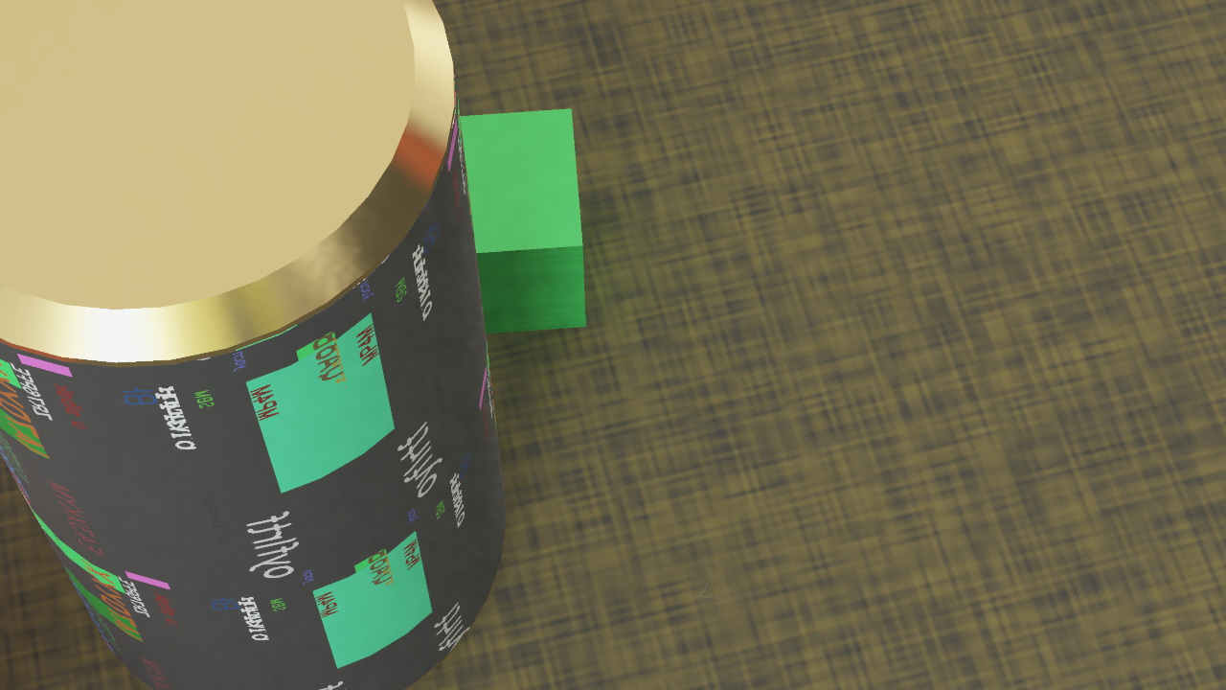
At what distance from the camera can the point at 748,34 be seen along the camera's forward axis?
402 mm

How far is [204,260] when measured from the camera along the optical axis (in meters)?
0.239

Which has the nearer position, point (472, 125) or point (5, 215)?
point (5, 215)

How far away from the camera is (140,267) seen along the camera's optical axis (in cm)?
23.8

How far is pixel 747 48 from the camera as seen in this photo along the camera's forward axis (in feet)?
1.315

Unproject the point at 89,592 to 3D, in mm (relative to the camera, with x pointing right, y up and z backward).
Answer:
(-71, -34, -313)

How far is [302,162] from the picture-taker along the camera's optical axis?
244 mm

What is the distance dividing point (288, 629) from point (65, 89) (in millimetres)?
87

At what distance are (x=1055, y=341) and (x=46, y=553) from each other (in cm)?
16.4

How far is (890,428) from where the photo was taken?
36.5 cm

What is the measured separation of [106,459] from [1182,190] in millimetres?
203

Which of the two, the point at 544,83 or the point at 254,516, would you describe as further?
the point at 544,83

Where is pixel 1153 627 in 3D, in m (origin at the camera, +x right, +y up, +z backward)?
(0.082, -0.043, -0.348)

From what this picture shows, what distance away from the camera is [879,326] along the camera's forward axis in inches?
14.72

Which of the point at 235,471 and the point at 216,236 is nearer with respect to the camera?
the point at 216,236

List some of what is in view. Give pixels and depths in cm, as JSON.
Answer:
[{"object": "block", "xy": [526, 219], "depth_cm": 35.4}]

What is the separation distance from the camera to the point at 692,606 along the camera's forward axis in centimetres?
35.1
